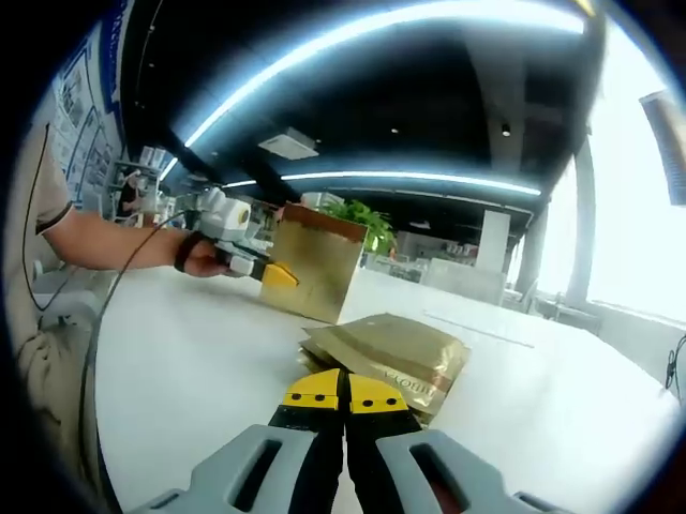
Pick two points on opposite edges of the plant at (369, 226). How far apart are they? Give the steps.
Physical size ≈ 28.8 cm
Edge pixels: (343, 203), (393, 247)
Size in pixels = √((393 − 343)² + (247 − 203)²) = 67 px
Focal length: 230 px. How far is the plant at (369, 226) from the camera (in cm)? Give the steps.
Distance = focal length × physical size ÷ size in pixels = 230 × 28.8 ÷ 67 = 98.9 cm
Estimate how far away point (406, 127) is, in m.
2.850
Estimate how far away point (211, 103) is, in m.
2.408
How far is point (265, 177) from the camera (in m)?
5.258
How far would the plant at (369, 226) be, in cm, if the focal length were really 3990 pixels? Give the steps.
Distance = focal length × physical size ÷ size in pixels = 3990 × 28.8 ÷ 67 = 1715.1 cm
